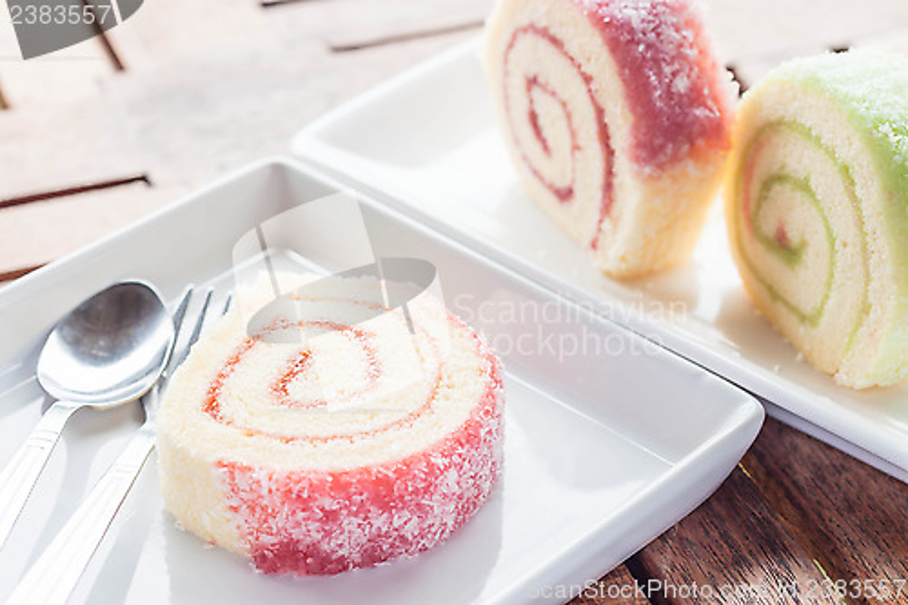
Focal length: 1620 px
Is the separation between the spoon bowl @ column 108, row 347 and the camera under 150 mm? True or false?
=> False.
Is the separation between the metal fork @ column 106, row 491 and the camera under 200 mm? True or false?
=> False.
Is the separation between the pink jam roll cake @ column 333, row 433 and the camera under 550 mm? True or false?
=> True.
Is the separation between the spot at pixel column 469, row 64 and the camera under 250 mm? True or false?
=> False.
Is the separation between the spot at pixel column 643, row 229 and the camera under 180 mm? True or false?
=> False.
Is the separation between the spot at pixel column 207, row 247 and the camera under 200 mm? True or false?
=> False.
